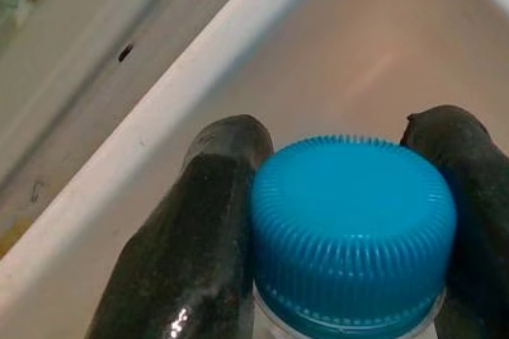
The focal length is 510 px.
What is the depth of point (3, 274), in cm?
13.1
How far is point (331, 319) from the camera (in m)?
0.07
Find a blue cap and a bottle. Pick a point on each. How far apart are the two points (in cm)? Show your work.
Blue cap: pixel (352, 234), depth ≈ 6.5 cm
Bottle: pixel (349, 316), depth ≈ 6.6 cm
Gap in the image plane ≈ 1.1 cm
Depth gap = 6.6 - 6.5 = 0.1 cm
Distance = √(gap in the image plane² + depth gap²) = √(1.1² + 0.1²) = 1.1 cm
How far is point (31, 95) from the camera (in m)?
0.26
